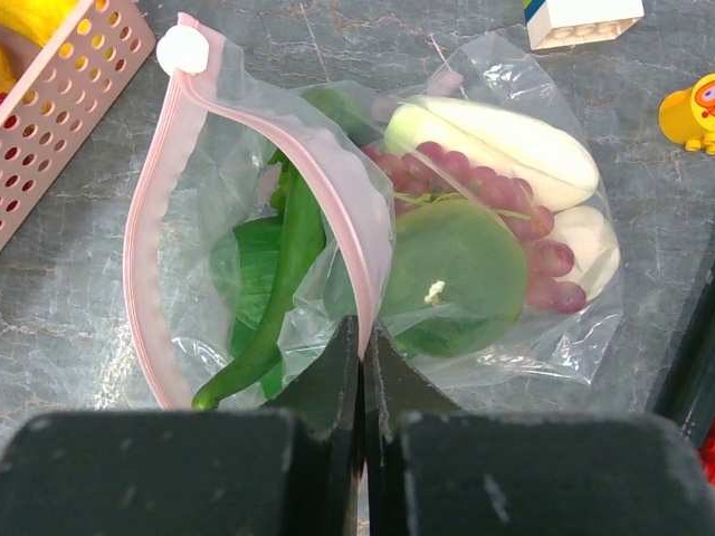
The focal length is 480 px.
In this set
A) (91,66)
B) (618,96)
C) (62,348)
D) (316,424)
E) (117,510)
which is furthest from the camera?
(618,96)

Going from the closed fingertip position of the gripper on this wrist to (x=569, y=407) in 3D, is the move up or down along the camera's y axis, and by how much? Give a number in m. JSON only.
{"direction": "down", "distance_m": 0.079}

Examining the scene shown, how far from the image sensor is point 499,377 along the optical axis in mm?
310

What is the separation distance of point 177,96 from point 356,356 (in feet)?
0.369

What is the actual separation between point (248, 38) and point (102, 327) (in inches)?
8.26

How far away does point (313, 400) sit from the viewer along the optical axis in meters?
0.083

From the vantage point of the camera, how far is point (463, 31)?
0.329 metres

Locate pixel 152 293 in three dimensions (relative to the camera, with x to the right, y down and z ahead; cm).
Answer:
(-8.6, 1.1, 20.4)

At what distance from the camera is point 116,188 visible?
31.1 cm

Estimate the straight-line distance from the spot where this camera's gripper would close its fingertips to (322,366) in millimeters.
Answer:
49

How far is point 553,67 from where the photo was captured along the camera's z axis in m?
0.333

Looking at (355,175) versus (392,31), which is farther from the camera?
(392,31)

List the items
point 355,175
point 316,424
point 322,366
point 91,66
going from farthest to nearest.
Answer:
point 91,66 > point 355,175 > point 322,366 > point 316,424

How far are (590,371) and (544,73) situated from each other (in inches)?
8.23

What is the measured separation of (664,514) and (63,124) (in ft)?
1.028

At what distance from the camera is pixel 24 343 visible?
305 millimetres

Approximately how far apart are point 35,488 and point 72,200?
326mm

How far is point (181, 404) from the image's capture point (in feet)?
0.673

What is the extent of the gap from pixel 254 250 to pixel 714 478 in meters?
0.322

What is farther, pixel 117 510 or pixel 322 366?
pixel 322 366

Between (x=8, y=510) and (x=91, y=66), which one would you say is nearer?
(x=8, y=510)

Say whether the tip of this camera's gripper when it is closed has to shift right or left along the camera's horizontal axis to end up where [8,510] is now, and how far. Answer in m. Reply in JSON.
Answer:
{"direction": "left", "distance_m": 0.023}

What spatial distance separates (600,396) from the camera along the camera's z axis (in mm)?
331

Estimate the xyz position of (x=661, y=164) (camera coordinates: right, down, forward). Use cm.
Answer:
(21.7, -7.4, 33.7)

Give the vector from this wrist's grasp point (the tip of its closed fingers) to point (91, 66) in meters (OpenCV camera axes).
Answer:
(-0.143, -0.124, 0.109)

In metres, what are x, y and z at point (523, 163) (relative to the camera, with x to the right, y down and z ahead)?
(0.098, -0.062, 0.283)

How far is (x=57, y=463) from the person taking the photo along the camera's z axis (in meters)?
0.032
